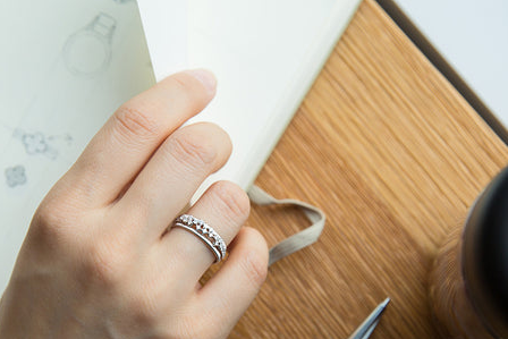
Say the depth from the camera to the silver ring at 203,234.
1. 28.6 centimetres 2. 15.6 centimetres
1. 28.6 centimetres
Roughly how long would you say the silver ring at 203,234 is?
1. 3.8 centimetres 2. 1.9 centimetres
2. 1.9 centimetres
